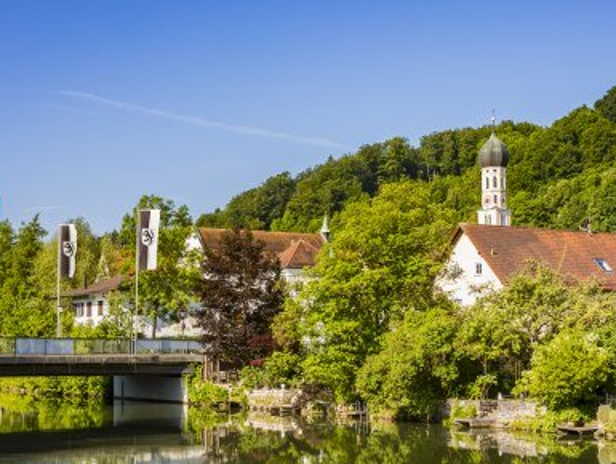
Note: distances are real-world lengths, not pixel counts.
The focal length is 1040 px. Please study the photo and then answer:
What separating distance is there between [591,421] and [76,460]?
66.0 ft

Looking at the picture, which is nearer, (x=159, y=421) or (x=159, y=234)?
(x=159, y=421)

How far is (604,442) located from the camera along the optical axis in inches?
1520

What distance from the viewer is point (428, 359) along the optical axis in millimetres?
46257

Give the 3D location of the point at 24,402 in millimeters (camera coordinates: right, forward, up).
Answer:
(-18335, 66274, -11018)

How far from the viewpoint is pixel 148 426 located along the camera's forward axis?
48129 millimetres

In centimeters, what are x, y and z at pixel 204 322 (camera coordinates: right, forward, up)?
(-589, 5856, -512)

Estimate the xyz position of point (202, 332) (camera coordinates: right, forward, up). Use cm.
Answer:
(-665, 6510, -630)

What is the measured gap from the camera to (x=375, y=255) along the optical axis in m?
52.8

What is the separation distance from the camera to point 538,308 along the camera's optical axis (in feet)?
149

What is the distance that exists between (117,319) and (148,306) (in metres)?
2.50

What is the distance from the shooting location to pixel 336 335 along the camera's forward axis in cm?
5039

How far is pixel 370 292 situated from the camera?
50.9 meters

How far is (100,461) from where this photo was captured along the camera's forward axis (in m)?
35.1

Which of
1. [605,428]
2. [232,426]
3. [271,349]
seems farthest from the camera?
[271,349]

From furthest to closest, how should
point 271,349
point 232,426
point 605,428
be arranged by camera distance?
1. point 271,349
2. point 232,426
3. point 605,428

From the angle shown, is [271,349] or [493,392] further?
[271,349]

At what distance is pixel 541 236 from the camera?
64145 mm

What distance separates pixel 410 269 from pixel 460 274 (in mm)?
8284

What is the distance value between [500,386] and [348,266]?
9579 millimetres

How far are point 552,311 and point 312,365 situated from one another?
12148 mm

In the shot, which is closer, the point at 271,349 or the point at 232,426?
the point at 232,426

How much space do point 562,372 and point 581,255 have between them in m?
23.8
